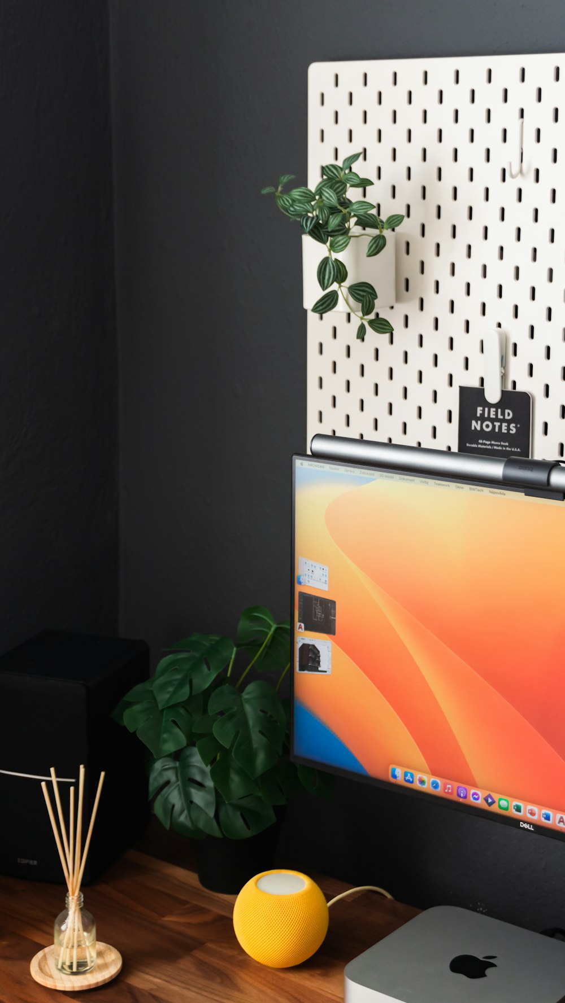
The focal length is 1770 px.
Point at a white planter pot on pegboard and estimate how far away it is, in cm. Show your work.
Location: (354, 271)
Edge pixels: (302, 271), (395, 272)
Size in the image = sqrt((395 - 302)^2 + (272 - 271)^2) = 93 px
True size: about 10.0 cm
Distance from the camera = focal length * true size / size in the image = 1770 * 10.0 / 93 = 190.3 cm
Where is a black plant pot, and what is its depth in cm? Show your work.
Location: (236, 858)
Edge pixels: (199, 876), (279, 833)
Size in the image = sqrt((279 - 199)^2 + (876 - 833)^2) = 91 px
True size: about 10.3 cm
Distance from the camera = focal length * true size / size in the image = 1770 * 10.3 / 91 = 200.3 cm
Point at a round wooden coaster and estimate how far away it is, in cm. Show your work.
Location: (75, 982)
Edge pixels: (31, 973), (121, 966)
Size in the image = sqrt((121 - 31)^2 + (973 - 966)^2) = 90 px
True size: about 9.2 cm
Distance from the camera = focal length * true size / size in the image = 1770 * 9.2 / 90 = 180.9 cm
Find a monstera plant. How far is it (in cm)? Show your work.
Location: (219, 730)
Edge pixels: (214, 835), (245, 610)
Size in the image = sqrt((245 - 214)^2 + (835 - 610)^2) = 227 px
True size: about 25.1 cm
Distance from the camera = focal length * true size / size in the image = 1770 * 25.1 / 227 = 195.7 cm
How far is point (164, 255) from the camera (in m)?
2.20
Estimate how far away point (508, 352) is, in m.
1.86
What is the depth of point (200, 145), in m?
2.13
